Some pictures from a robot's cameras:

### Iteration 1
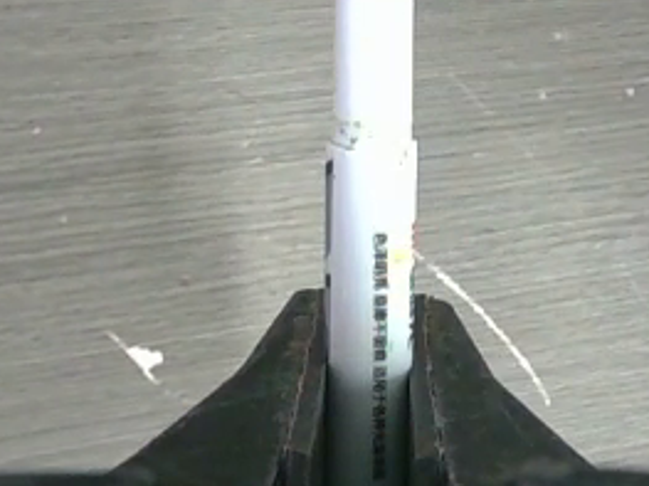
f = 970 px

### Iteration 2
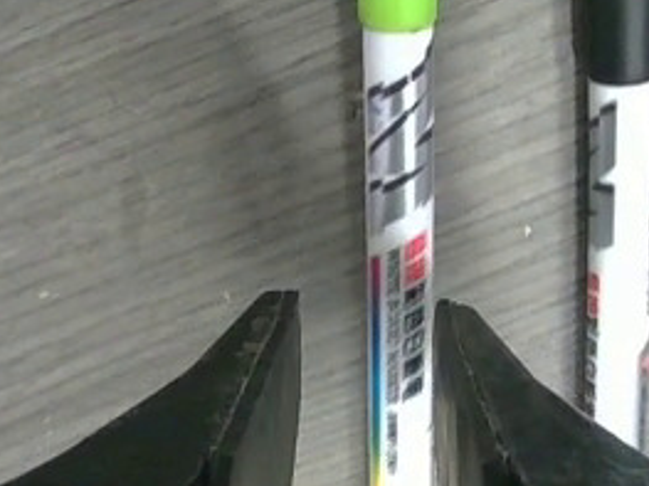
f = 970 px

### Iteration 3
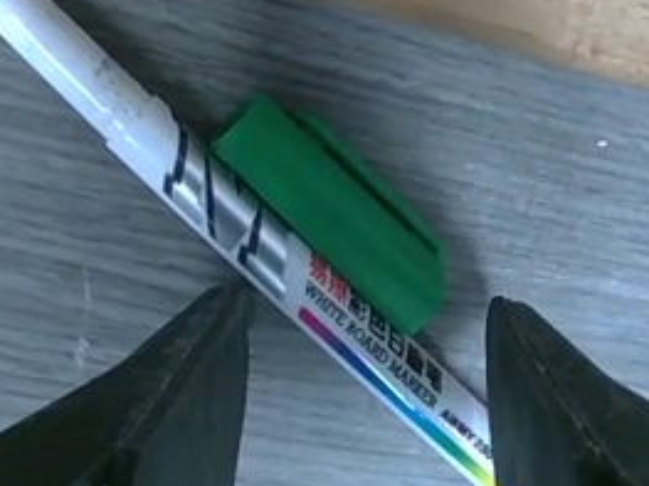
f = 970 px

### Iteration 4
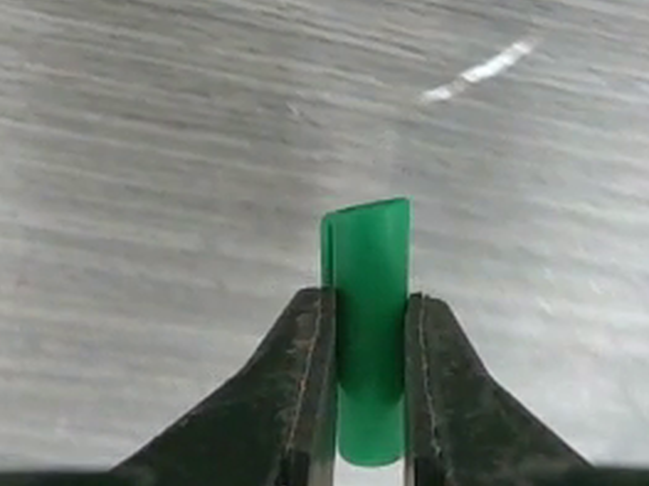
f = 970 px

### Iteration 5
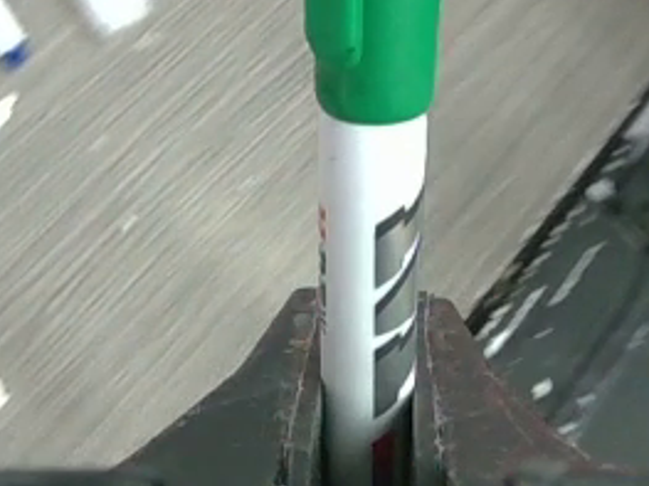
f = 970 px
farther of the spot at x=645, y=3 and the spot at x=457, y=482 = the spot at x=645, y=3
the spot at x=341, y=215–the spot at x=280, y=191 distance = 0.31 m
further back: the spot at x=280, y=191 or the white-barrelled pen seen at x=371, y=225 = the spot at x=280, y=191
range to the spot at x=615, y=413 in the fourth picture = 0.20 m
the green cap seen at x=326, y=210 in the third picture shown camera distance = 0.14 m
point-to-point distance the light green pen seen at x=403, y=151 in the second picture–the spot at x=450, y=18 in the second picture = 0.02 m
